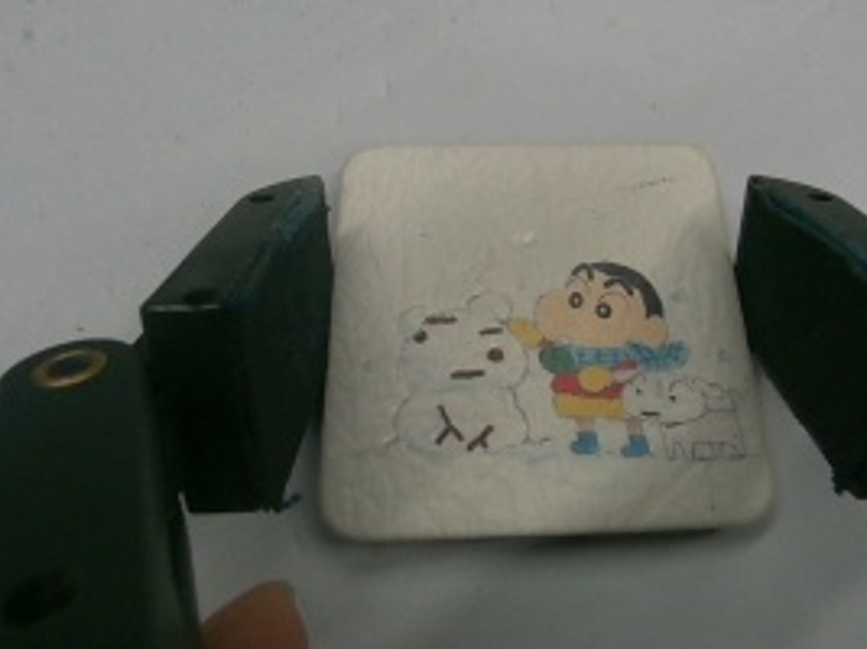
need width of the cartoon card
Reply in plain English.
The cartoon card is roughly 5.3 cm across.
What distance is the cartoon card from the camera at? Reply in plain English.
The distance between the lens and the cartoon card is 9.3 cm.
